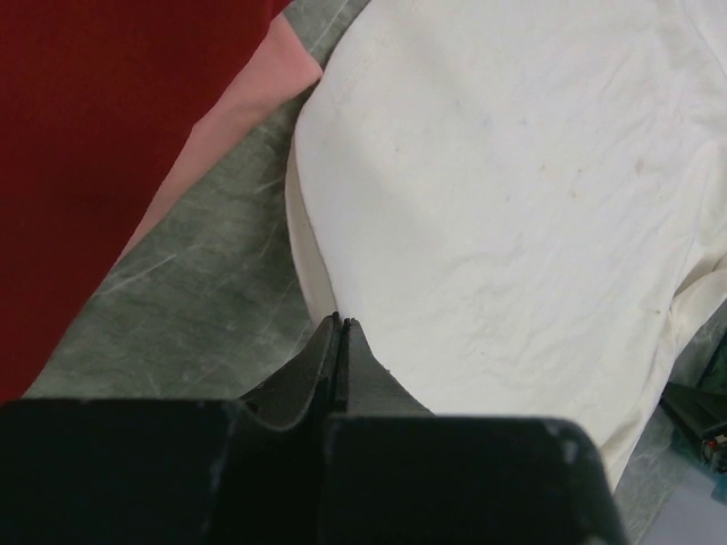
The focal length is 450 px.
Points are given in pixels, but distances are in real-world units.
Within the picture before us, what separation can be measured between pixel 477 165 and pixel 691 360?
527mm

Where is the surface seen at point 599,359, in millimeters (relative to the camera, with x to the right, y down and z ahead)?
(244, 86, 453)

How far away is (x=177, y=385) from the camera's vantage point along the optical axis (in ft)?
0.75

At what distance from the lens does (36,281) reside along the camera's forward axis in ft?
0.48

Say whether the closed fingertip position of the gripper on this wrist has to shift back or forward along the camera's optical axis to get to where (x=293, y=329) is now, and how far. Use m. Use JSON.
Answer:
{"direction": "forward", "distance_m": 0.107}

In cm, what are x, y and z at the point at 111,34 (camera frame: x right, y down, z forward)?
(-7.2, -7.0, 12.7)

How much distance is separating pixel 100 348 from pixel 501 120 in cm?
26.8

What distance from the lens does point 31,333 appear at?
0.494ft

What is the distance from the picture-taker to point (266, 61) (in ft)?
0.59

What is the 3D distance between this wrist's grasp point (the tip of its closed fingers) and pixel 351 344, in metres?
0.03

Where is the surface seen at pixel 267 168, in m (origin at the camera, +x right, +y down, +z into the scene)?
(-0.047, -0.053, 0.221)

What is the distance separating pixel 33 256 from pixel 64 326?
0.088 ft

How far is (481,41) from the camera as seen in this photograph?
26.6 centimetres

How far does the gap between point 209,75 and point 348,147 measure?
10.7 centimetres

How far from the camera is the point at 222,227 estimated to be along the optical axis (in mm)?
217

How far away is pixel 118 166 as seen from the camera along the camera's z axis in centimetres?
14.2

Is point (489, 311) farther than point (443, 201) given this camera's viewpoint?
Yes

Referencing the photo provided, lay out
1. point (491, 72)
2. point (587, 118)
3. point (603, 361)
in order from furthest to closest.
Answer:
point (603, 361) → point (587, 118) → point (491, 72)

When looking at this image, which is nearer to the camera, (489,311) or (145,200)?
(145,200)

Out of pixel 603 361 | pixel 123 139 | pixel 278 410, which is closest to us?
pixel 278 410

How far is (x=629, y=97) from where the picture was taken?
0.36m

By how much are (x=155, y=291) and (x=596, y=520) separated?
214 mm

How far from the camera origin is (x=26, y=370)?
15.5 cm

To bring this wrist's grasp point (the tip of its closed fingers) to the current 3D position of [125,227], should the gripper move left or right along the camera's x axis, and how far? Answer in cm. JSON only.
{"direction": "left", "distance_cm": 7.5}

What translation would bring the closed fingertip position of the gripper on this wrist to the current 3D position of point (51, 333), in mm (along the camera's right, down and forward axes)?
(-102, 3, 4)

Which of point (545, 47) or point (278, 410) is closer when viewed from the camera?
point (278, 410)

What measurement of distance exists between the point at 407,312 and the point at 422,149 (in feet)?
0.35
